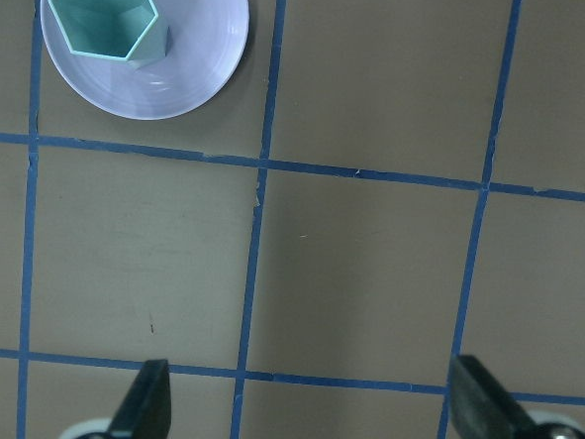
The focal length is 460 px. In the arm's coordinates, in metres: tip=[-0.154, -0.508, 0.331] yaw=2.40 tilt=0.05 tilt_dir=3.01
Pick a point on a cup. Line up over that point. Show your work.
Cup: pixel (108, 18)
Where the gripper would land: (272, 229)
Gap right in the image ≈ -0.159 m
Gap up in the image ≈ 0.216 m
Image right, in the arm's axes = (cos(yaw), sin(yaw)) = (cos(2.40), sin(2.40)) = (-0.737, 0.675)
Image up, in the arm's axes = (-sin(yaw), cos(yaw)) = (-0.675, -0.737)
Move = gap right × image right + gap up × image up = -0.159 × (-0.737, 0.675) + 0.216 × (-0.675, -0.737) = (-0.029, -0.267) m
Goal = tip + move = (-0.154, -0.508) + (-0.029, -0.267) = (-0.183, -0.775) m
Distance to move = √((-0.029)² + (-0.267)²) = 0.269 m
Lined up before moving (within 0.02 m)? 0.269 ≥ 0.02, so no
